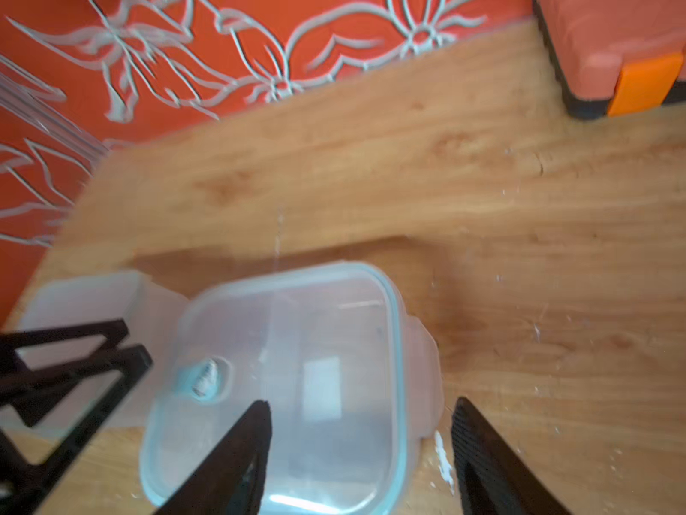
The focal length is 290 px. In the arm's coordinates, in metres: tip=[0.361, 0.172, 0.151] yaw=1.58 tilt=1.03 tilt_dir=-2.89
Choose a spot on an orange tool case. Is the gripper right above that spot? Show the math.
Orange tool case: at (637, 54)
Where the gripper would land: (431, 422)
Error right in the picture ≈ 0.179 m
Error up in the picture ≈ 0.214 m
Picture right, in the arm's axes = (cos(yaw), sin(yaw)) = (cos(1.58), sin(1.58)) = (-0.009, 1.000)
Picture up, in the arm's axes = (-sin(yaw), cos(yaw)) = (-1.000, -0.009)
Move = error right × picture right + error up × picture up = 0.179 × (-0.009, 1.000) + 0.214 × (-1.000, -0.009) = (-0.216, 0.177) m
Goal = tip + move = (0.361, 0.172) + (-0.216, 0.177) = (0.145, 0.349) m
Distance to move = √((-0.216)² + 0.177²) = 0.279 m
Lined up (within 0.02 m)? 0.279 ≥ 0.02, so no
